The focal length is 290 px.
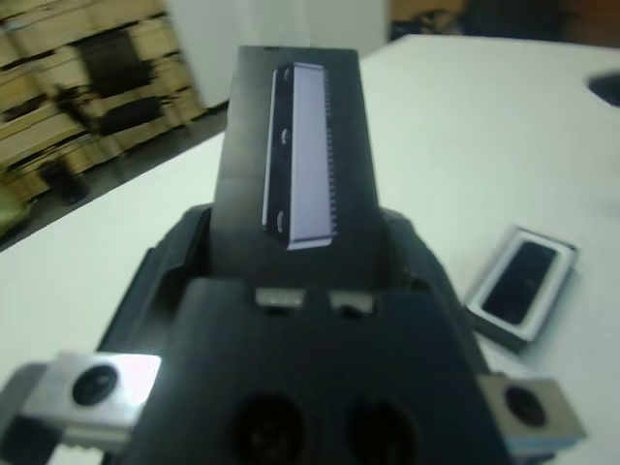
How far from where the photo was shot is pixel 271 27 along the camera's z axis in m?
2.657

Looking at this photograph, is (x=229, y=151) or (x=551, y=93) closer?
(x=229, y=151)

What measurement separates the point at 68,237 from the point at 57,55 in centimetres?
274.2

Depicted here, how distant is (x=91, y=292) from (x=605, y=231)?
0.536 metres

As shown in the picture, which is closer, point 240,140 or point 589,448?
point 240,140

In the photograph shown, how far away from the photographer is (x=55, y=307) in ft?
1.091

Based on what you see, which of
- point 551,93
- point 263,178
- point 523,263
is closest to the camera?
point 263,178

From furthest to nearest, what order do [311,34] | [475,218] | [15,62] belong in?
[311,34], [15,62], [475,218]

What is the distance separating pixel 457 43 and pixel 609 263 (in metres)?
0.657

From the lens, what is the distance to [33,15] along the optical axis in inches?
81.12

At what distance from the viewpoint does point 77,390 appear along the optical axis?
49 mm

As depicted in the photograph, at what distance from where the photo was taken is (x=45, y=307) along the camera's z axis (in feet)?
1.104

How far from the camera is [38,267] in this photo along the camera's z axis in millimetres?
396

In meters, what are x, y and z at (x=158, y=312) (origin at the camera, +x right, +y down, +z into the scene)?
(-0.032, 0.019, 0.069)

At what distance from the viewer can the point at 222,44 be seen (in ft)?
8.625

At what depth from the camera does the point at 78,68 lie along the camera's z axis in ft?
7.573

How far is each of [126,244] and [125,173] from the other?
8.093 ft

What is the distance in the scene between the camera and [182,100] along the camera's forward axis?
289.0 cm

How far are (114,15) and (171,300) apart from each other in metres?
3.243

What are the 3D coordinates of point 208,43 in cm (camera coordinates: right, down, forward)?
(-76.5, -173.6, 259.4)

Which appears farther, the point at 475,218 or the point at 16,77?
the point at 16,77

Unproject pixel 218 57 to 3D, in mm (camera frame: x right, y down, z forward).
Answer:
(-700, -1660, 2688)

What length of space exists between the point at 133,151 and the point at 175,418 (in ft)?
10.486
